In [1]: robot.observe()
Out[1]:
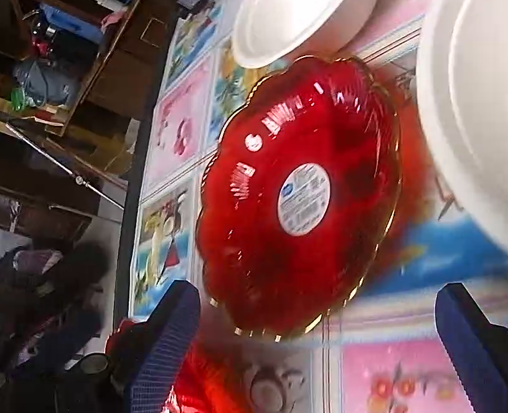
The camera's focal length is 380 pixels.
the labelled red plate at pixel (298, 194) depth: 22.9 cm
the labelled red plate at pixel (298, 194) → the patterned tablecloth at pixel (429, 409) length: 14.2 cm
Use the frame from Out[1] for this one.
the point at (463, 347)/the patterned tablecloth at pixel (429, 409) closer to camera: the point at (463, 347)
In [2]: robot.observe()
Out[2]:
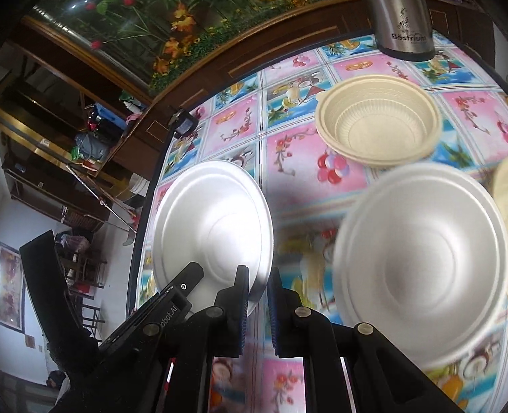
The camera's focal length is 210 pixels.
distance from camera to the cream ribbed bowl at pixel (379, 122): 21.0 cm
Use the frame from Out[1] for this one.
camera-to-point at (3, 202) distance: 419.1 cm
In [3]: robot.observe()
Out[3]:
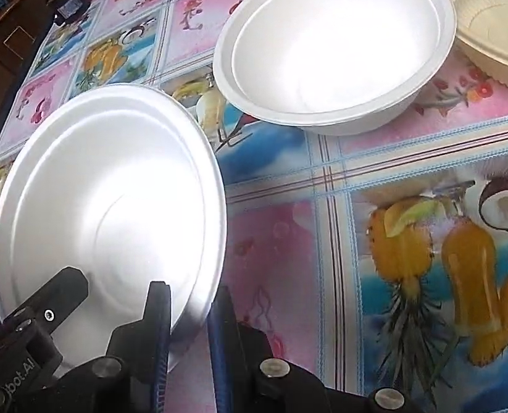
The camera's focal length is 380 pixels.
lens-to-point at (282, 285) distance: 19.8 cm
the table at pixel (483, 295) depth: 15.2 cm
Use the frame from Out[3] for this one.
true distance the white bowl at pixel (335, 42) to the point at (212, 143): 11.6 cm
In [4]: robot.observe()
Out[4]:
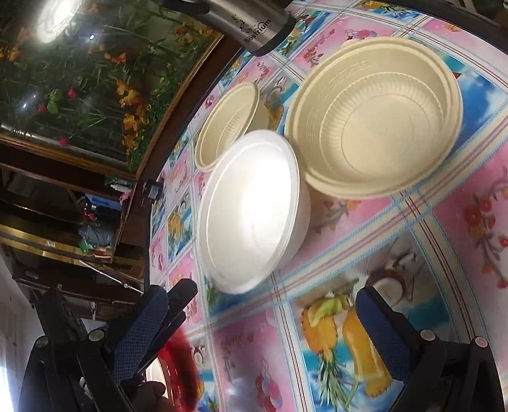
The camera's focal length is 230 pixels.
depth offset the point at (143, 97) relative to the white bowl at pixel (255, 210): 86.2 cm
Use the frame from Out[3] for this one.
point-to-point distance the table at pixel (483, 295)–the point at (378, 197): 7.8 cm
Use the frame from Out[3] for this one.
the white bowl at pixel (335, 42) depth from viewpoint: 25.0 cm
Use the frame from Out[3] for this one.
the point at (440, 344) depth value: 15.1 cm
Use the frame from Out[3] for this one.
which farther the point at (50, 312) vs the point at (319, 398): the point at (50, 312)
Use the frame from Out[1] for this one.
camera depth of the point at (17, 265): 297.3 cm
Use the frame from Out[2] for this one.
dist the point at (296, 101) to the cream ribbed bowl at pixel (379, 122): 14.7 cm
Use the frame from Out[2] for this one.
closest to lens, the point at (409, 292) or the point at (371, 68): the point at (409, 292)
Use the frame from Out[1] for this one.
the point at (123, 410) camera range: 7.2 cm
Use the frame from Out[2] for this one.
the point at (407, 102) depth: 17.3 cm
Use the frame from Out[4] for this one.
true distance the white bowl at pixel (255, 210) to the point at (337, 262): 12.3 cm
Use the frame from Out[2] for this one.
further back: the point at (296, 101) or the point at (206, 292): the point at (296, 101)
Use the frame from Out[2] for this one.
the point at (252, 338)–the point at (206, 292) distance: 8.3 cm
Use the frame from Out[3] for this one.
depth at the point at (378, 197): 19.9 cm
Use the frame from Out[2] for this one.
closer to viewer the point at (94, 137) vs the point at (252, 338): the point at (252, 338)
